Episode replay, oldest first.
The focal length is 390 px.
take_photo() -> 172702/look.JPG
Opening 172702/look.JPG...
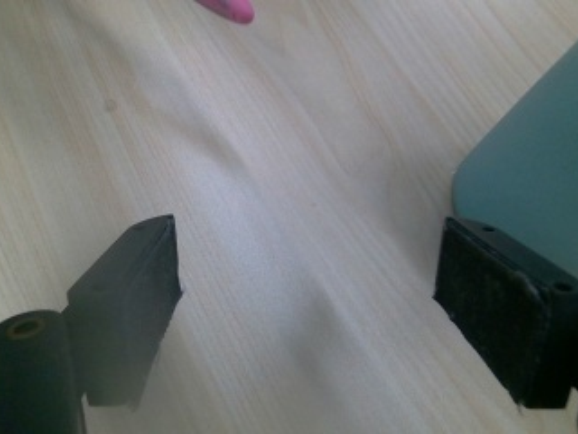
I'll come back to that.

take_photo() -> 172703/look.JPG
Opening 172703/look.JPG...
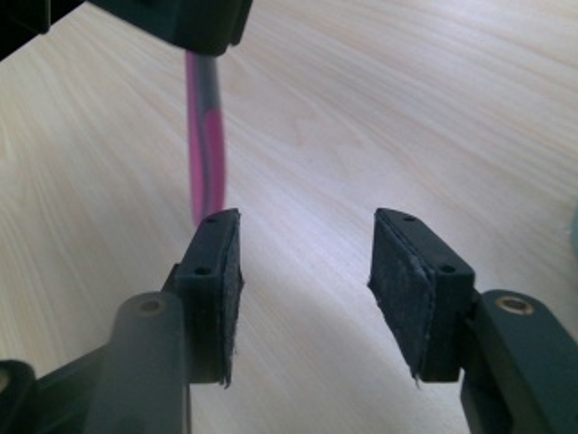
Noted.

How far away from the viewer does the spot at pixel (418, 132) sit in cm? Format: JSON {"estimate_cm": 22.3}
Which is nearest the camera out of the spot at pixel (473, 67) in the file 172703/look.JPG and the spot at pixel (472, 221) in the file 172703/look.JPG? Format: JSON {"estimate": "spot at pixel (472, 221) in the file 172703/look.JPG"}
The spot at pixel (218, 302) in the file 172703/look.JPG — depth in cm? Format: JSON {"estimate_cm": 7.4}
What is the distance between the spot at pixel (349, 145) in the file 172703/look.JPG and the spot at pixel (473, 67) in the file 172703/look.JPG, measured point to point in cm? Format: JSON {"estimate_cm": 8.9}
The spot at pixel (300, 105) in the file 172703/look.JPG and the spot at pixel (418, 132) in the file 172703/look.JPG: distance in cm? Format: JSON {"estimate_cm": 7.9}
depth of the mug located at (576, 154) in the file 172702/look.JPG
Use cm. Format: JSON {"estimate_cm": 11.7}
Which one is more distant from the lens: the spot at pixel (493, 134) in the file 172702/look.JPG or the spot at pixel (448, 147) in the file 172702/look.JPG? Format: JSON {"estimate": "spot at pixel (448, 147) in the file 172702/look.JPG"}
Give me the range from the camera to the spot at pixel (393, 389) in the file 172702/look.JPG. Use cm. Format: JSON {"estimate_cm": 15.3}
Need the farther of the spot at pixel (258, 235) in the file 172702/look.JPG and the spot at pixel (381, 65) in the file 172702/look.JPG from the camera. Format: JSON {"estimate": "spot at pixel (381, 65) in the file 172702/look.JPG"}
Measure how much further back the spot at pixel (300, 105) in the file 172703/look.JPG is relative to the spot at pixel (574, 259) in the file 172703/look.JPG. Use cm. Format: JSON {"estimate_cm": 9.0}
